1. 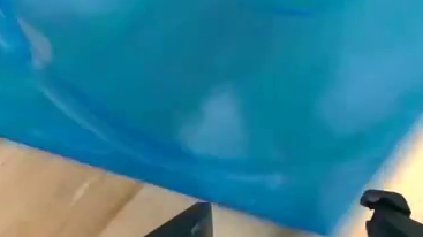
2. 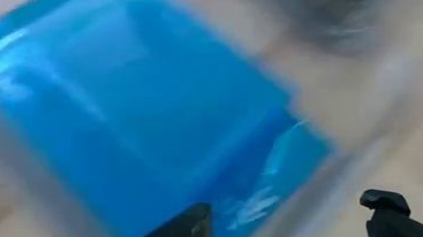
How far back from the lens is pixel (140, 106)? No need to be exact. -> Maybe 24 centimeters.
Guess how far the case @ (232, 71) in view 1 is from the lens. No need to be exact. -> It's 13 centimeters away.
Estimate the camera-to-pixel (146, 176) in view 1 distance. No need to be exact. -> It's 12 centimeters away.
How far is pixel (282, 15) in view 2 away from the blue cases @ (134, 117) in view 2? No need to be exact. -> My estimate is 18 centimeters.
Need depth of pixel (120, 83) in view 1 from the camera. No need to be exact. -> About 13 centimeters.
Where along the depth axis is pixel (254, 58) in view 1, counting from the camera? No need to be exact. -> Estimated at 14 centimeters.
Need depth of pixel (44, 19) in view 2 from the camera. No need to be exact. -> 27 centimeters or so.
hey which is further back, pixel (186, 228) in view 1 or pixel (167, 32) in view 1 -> The farther one is pixel (167, 32) in view 1.
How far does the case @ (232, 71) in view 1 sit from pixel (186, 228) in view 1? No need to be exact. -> The distance is about 7 centimeters.
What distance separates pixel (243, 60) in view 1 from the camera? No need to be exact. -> About 14 centimeters.
